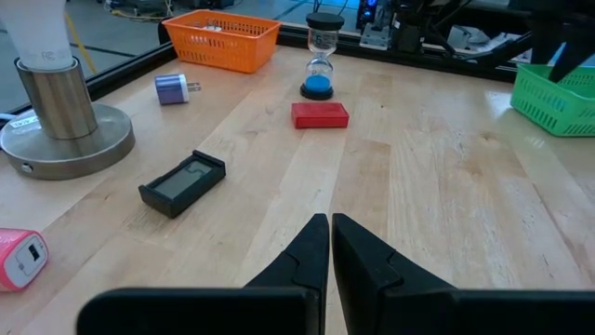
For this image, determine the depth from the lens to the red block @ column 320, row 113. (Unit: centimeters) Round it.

34

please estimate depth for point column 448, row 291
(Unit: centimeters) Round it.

4

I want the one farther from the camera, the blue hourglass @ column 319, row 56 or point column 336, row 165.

blue hourglass @ column 319, row 56

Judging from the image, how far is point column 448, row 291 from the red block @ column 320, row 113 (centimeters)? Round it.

31

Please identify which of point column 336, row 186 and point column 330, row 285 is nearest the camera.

point column 330, row 285

